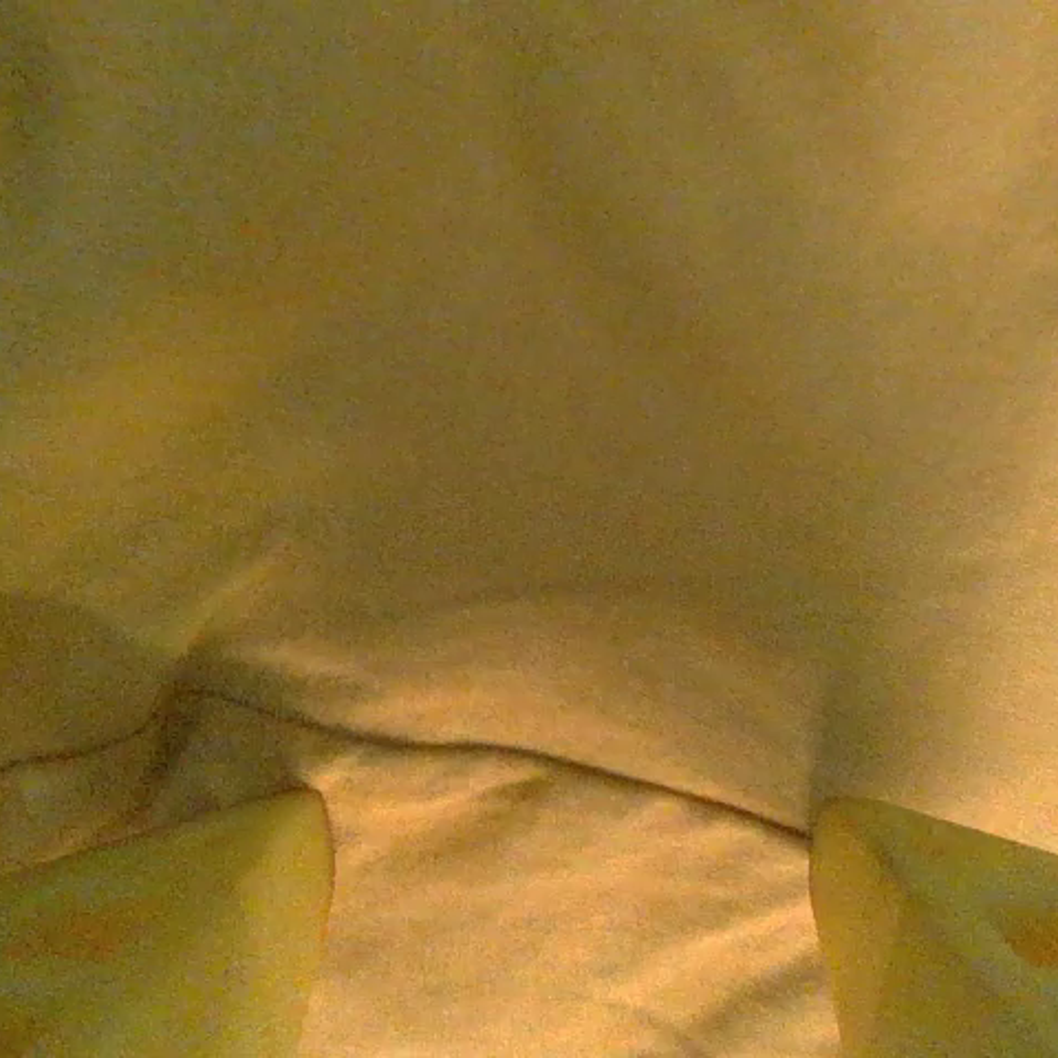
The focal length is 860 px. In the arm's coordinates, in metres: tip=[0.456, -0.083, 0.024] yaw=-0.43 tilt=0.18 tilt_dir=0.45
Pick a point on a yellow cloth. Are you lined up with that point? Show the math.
Yellow cloth: pixel (580, 728)
Spot straight below the gripper: (566, 828)
Offset right in the picture ≈ 0.002 m
Offset up in the picture ≈ 0.013 m
Picture right, in the arm's axes = (cos(yaw), sin(yaw)) = (cos(-0.43), sin(-0.43)) = (0.909, -0.417)
Picture up, in the arm's axes = (-sin(yaw), cos(yaw)) = (0.417, 0.909)
Move = offset right × picture right + offset up × picture up = 0.002 × (0.909, -0.417) + 0.013 × (0.417, 0.909) = (0.007, 0.011) m
Goal = tip + move = (0.456, -0.083) + (0.007, 0.011) = (0.463, -0.072) m
Distance to move = √(0.007² + 0.011²) = 0.013 m
Lined up (within 0.02 m)? 0.013 < 0.02, so yes
